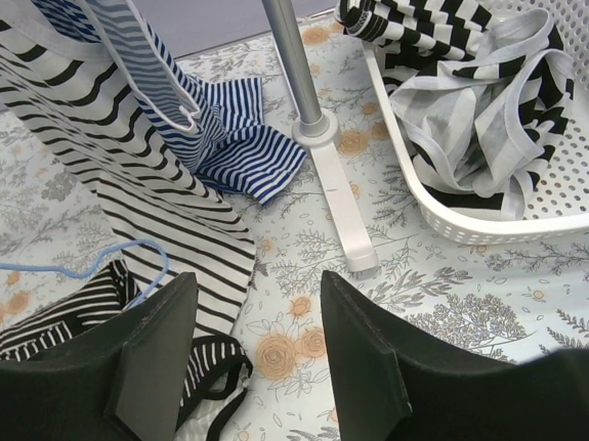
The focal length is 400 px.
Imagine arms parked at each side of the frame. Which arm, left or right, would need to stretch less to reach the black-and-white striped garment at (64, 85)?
Left
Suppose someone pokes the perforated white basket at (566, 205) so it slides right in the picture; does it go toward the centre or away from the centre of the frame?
Away from the centre
